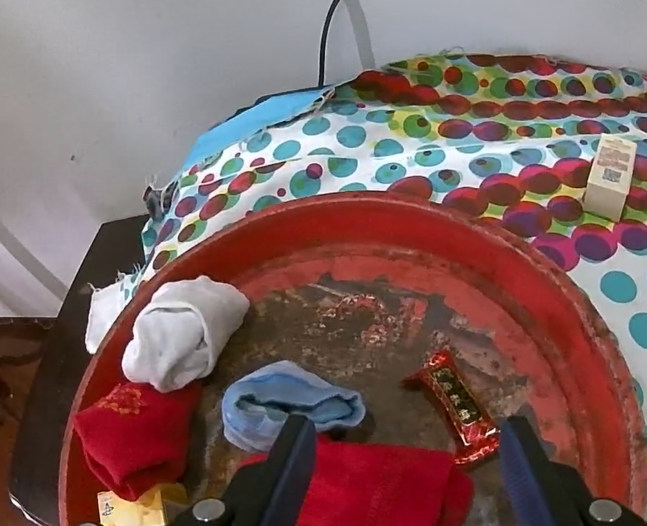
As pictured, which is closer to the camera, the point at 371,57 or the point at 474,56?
the point at 474,56

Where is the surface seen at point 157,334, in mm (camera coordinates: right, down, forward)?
(-91, 36, 224)

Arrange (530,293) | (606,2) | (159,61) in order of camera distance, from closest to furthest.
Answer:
(530,293) → (606,2) → (159,61)

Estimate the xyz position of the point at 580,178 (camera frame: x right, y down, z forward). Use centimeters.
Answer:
(18.5, -6.7, 27.8)

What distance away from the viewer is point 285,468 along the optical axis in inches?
3.58

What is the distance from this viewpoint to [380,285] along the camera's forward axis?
0.272m

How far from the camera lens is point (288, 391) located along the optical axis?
195 millimetres

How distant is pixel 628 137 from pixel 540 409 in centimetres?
25.0

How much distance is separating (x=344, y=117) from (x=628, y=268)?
257mm

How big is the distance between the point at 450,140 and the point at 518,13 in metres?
0.151

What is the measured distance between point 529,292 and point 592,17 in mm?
296

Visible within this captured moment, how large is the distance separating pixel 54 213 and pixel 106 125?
1.021 ft

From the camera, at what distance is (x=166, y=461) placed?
0.203m

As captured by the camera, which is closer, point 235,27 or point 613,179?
point 613,179

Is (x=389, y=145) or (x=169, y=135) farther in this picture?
(x=169, y=135)

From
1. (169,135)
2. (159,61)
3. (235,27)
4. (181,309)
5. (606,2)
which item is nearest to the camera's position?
(181,309)

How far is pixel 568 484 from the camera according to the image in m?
0.073

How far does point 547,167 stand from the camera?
293 millimetres

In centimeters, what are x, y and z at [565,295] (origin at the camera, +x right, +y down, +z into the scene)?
(11.7, 1.4, 19.0)

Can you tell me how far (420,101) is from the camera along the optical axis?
1.229 feet

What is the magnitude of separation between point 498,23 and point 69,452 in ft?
1.582

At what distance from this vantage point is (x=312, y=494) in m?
0.165

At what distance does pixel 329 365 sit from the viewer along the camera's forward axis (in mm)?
250
